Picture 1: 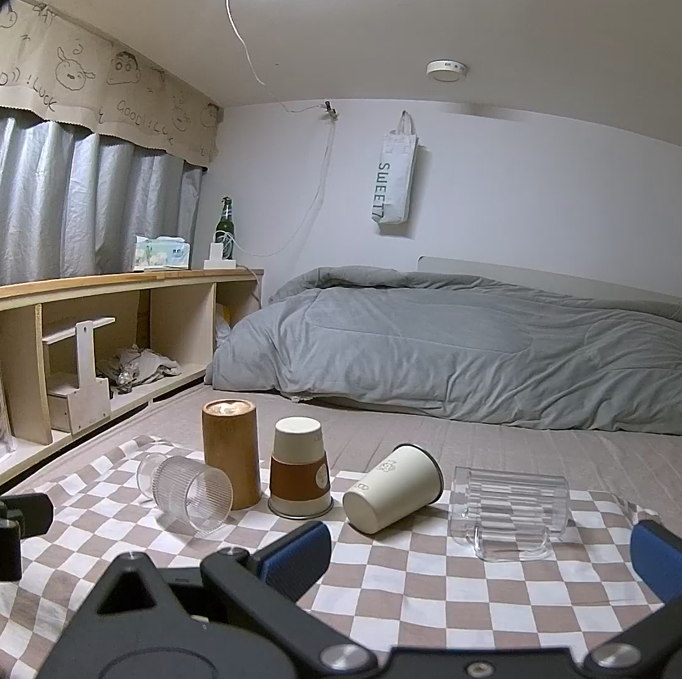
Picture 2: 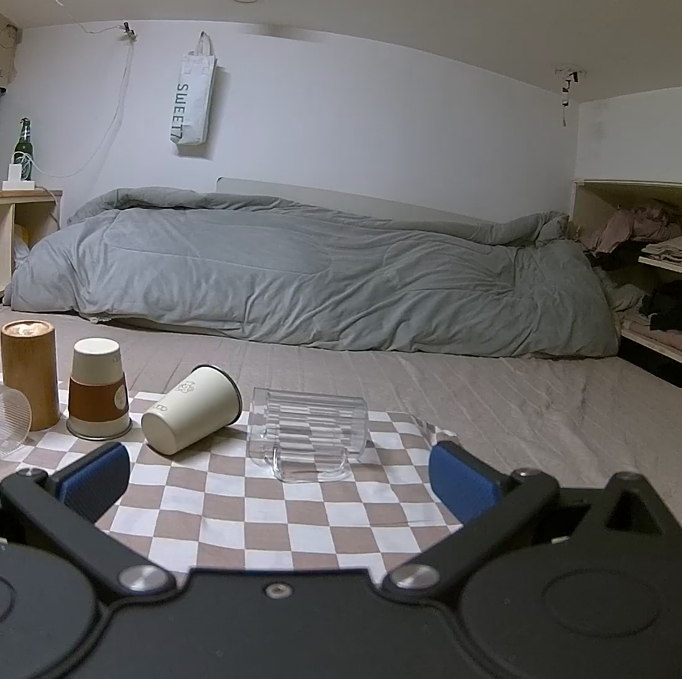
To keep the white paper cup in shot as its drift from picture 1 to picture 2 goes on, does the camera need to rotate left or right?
left
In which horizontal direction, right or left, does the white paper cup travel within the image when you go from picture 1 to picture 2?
left
